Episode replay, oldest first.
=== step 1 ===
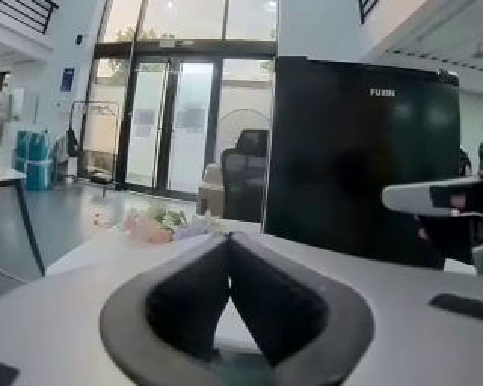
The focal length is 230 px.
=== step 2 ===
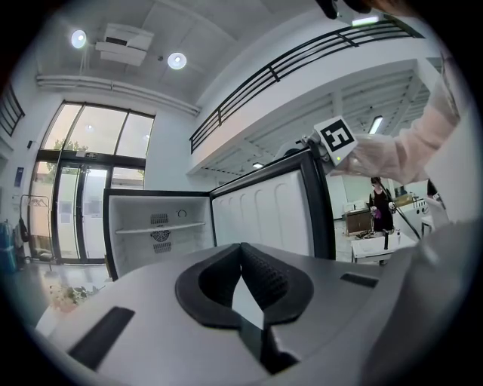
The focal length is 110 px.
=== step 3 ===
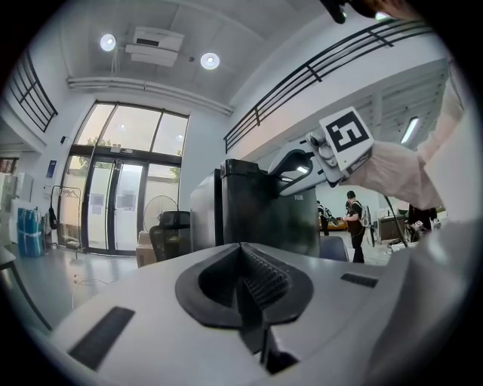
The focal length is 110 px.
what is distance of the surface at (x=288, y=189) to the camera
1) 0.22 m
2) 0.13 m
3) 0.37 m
1)
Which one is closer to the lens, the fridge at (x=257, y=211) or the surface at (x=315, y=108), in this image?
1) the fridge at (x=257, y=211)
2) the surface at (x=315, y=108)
1)
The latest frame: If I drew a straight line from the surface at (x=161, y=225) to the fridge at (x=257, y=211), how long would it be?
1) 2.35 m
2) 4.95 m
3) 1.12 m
3)
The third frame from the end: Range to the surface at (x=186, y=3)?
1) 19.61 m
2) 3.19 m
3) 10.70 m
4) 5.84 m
2)
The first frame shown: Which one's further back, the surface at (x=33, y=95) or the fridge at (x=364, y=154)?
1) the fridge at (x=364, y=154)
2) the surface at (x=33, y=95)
2)
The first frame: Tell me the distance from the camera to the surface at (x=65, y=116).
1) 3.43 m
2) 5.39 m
1)
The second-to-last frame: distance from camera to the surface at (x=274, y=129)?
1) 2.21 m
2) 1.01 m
1)
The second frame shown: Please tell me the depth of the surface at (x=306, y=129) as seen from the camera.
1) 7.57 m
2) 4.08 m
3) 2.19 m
3)
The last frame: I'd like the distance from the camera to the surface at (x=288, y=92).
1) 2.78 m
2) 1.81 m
2)
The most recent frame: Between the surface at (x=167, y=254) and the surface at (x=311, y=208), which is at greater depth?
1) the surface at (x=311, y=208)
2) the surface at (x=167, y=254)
2)
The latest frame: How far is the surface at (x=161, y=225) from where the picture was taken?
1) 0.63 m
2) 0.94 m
2)
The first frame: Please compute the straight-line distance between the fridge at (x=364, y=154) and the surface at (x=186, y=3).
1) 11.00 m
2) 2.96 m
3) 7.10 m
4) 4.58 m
4)
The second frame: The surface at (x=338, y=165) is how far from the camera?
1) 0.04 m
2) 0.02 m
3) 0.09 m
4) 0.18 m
4)
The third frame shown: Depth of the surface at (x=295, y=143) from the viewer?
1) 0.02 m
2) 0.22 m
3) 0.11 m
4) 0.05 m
2)
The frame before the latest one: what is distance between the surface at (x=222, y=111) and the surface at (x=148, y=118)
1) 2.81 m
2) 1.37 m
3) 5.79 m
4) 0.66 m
1)
